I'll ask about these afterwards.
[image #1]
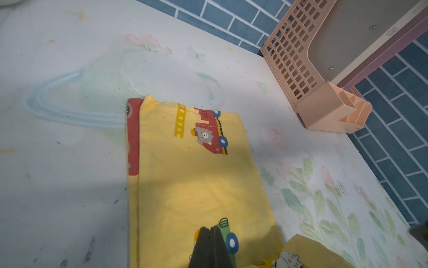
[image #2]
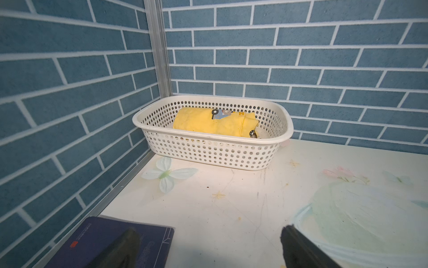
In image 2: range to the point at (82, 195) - 289 mm
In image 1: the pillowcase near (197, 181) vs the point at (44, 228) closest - The point at (44, 228)
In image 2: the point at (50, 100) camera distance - 222 mm
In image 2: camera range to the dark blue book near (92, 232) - 216 mm
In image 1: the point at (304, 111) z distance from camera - 391 mm
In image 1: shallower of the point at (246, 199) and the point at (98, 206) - The point at (98, 206)
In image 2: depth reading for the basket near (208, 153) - 319 mm
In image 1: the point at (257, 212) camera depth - 198 mm
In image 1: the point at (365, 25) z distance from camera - 311 mm
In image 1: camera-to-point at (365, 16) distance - 311 mm
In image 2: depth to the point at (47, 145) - 226 mm
